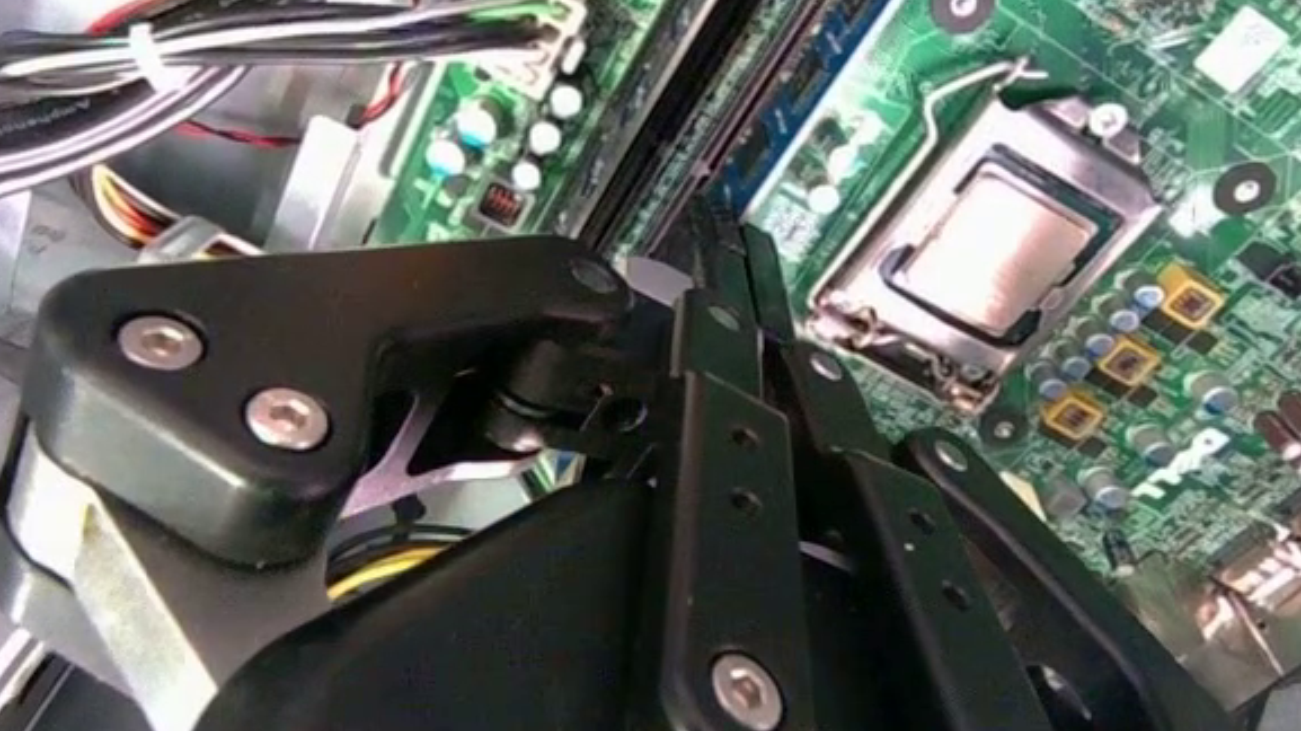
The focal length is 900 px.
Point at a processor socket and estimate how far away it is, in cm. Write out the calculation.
Location: (979, 251)
Edges: (875, 362), (1084, 134)
Span in the image = √((1084 − 875)² + (362 − 134)²) = 309 px
Actual span ≈ 6.6 cm
Depth = focal length × actual span / span in the image = 900 × 6.6 / 309 = 19.2 cm
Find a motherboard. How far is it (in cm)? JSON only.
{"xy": [1036, 109], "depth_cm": 17.4}
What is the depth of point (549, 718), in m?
0.064
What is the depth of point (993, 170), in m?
0.180
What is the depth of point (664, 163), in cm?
18.4
